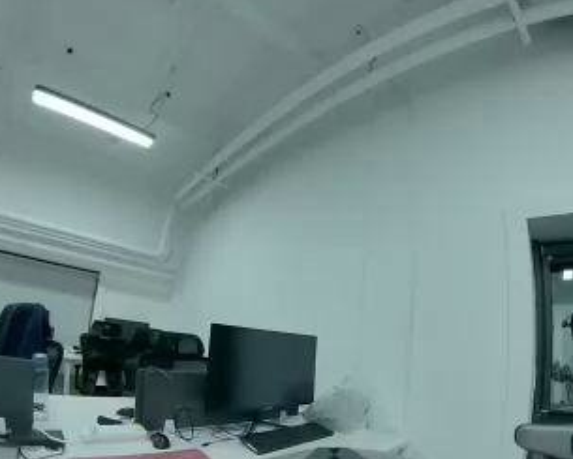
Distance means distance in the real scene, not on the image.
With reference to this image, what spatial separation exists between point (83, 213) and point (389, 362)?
141.86 inches

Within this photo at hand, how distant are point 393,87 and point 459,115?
70.2 cm

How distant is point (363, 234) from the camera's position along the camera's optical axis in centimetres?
171.6

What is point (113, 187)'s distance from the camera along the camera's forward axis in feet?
11.315

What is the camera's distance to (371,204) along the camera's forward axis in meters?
1.763

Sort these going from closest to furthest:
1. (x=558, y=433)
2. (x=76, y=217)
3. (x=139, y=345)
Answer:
(x=558, y=433) < (x=139, y=345) < (x=76, y=217)

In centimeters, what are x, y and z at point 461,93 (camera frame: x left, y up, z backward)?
(-102.3, 90.3, -155.5)

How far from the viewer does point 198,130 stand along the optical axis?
127.39 inches

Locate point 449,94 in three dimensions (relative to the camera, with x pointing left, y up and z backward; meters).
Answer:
(-0.980, 0.905, -1.618)

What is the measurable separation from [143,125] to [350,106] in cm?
218.2

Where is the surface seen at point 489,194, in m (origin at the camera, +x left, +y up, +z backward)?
(-0.960, 0.219, -1.192)

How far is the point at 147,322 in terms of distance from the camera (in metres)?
3.669

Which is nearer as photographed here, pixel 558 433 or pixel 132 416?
pixel 558 433

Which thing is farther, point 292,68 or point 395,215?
point 292,68

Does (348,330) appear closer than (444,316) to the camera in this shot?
No

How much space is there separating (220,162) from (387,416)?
267.8cm

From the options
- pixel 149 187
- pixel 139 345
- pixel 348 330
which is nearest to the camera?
pixel 348 330

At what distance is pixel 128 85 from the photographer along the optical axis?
2758 mm

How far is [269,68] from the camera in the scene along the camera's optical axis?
2563mm

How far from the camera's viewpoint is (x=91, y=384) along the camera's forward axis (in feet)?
7.817

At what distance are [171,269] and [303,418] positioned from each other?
10.422ft

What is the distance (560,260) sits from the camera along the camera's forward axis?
0.982 m

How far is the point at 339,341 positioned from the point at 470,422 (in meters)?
0.857
